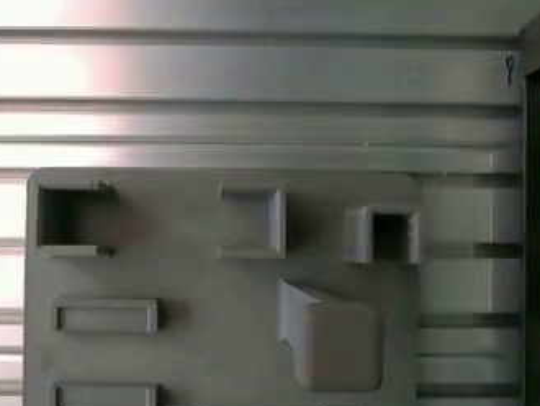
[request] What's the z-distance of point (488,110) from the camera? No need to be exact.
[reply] roughly 38 centimeters
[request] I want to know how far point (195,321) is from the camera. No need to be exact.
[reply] roughly 36 centimeters
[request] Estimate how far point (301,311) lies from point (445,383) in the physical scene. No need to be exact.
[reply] roughly 18 centimeters
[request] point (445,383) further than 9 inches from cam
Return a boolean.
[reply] true
